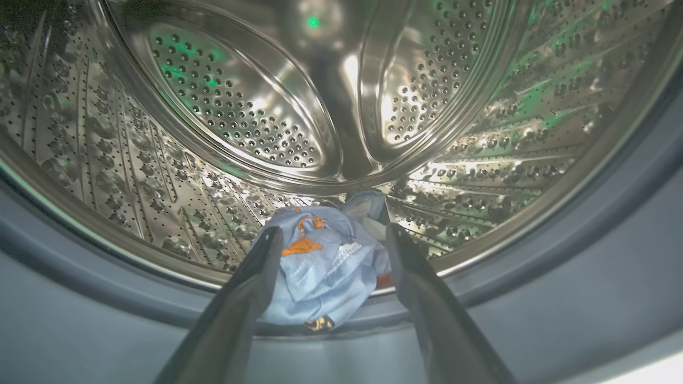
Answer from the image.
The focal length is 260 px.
What's the camera depth reading for the point at (x=450, y=118)?
[A] 34.1 cm
[B] 16.5 cm
A
What's the camera depth reading for the point at (x=548, y=277)?
[A] 7.7 cm
[B] 4.9 cm
[C] 3.2 cm
[D] 11.9 cm
D
What's the camera depth reading for the point at (x=625, y=279)?
[A] 9.5 cm
[B] 20.3 cm
[C] 43.5 cm
A
What's the camera depth reading for the point at (x=342, y=33)?
[A] 15.3 cm
[B] 31.0 cm
B
